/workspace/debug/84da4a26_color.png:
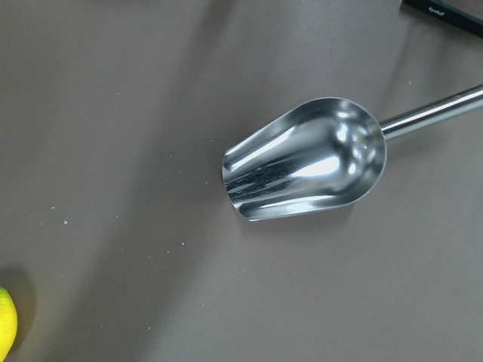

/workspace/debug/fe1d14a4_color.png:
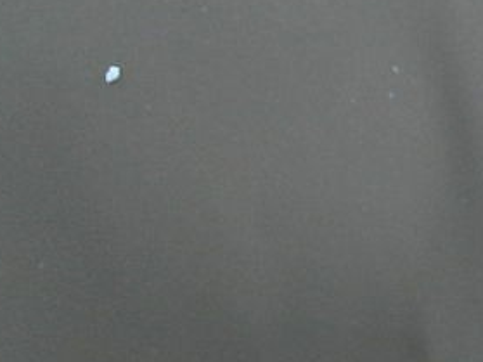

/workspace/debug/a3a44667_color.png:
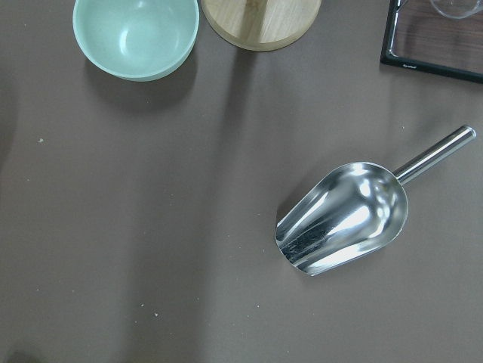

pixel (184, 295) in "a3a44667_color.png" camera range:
0.40 m
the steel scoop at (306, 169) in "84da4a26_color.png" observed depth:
0.32 m
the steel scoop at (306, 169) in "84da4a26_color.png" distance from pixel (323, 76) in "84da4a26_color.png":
0.10 m
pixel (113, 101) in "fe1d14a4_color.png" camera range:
0.17 m
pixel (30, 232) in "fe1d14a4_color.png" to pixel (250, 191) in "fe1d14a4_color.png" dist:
0.05 m
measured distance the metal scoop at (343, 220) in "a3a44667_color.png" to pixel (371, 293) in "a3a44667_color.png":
0.10 m
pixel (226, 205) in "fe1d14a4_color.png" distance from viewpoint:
0.17 m
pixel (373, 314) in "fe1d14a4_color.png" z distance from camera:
0.16 m
